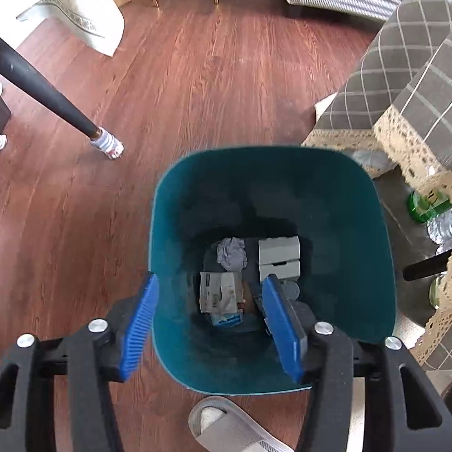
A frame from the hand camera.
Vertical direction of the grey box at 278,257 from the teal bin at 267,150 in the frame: down
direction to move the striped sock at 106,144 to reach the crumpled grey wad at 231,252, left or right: right
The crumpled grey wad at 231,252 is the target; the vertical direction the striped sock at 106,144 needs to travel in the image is down.
